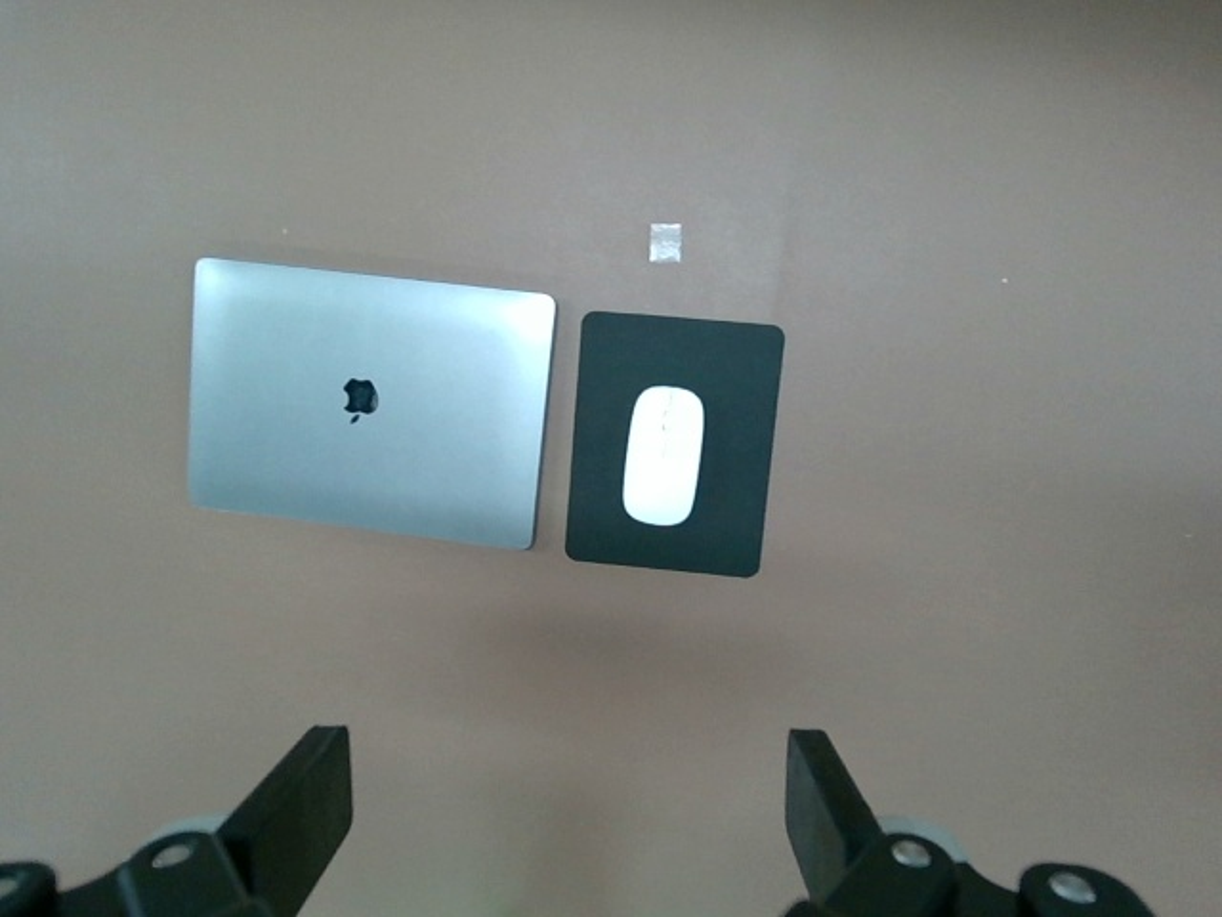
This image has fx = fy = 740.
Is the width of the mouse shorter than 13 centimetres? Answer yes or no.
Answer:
yes
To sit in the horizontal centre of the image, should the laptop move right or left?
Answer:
right
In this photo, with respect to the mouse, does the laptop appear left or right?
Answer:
left
